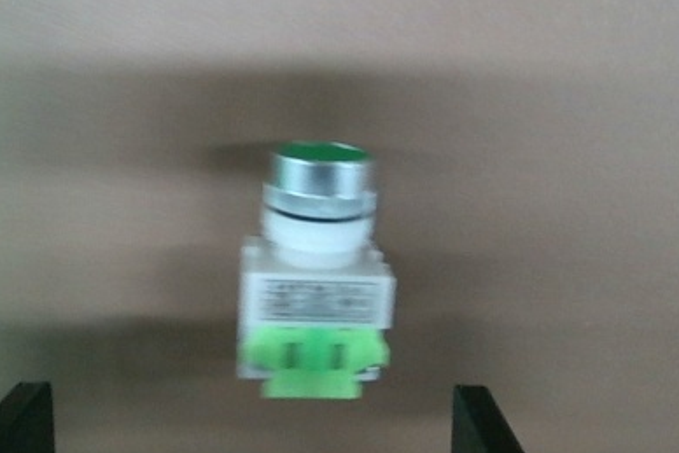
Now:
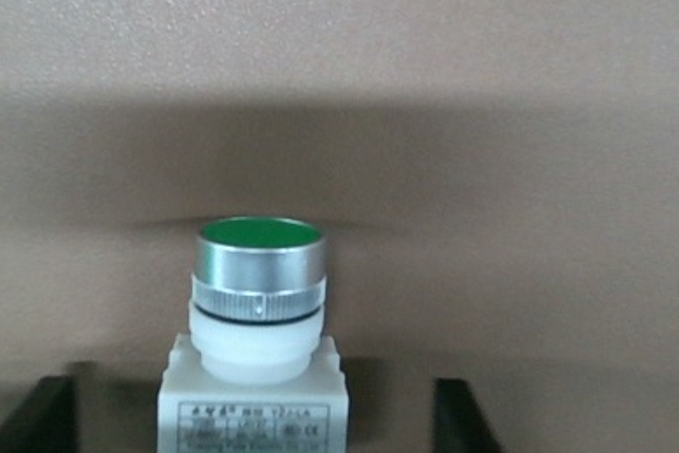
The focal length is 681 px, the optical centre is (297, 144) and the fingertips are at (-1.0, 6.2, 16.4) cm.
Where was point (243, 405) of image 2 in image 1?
[310, 283]
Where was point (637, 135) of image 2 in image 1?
[620, 82]
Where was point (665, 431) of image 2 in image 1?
[631, 323]
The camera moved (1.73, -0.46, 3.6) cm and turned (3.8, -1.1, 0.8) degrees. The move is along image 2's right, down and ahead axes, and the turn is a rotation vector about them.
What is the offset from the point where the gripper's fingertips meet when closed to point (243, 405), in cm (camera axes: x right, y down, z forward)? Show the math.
Same point in image 1: (310, 283)
Lens distortion: small
With the camera's turn undone = (310, 283) rotated by (-3.8, 1.1, -0.8) degrees = (326, 331)
Disparity in x = 326 - 243 = 83 px
Pixels from centre = 326 - 297 = 29 px
Depth = (focal length * move right - pixels from centre * move ahead) / disparity = (681 * 1.73 - 29 * 3.6) / 83 = (1178.13 - 104.4) / 83 = 1073.73 / 83 = 12.9 cm
Right of the camera = (x - centre x) * depth / focal length = (243 - 297) * 12.9 / 681 = -1.0 cm
Down from the camera = (y - centre y) * depth / focal length = (405 - 144) * 12.9 / 681 = 4.9 cm
Offset = (right, down, depth) - fingertips = (-1.0, 4.9, 12.9) - (-1.0, 6.2, 16.4) = (0.0, -1.3, -3.5) cm
Between the fingers? maybe
